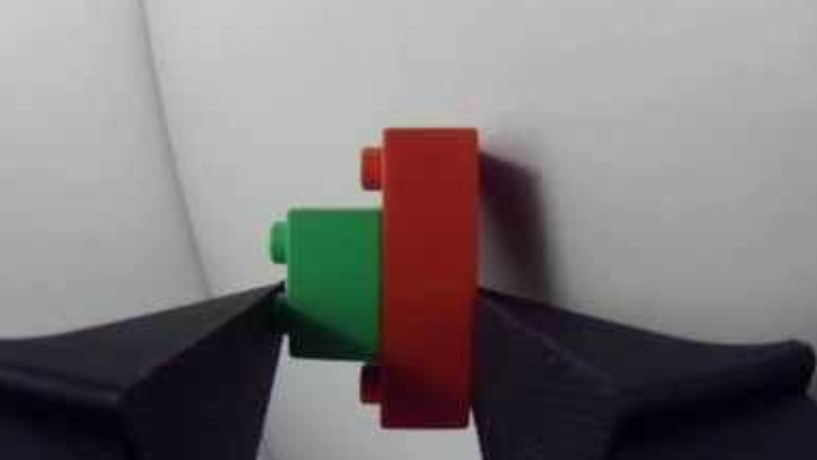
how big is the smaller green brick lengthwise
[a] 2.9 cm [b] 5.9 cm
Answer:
[a]
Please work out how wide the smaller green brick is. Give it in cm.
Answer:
1.7 cm.
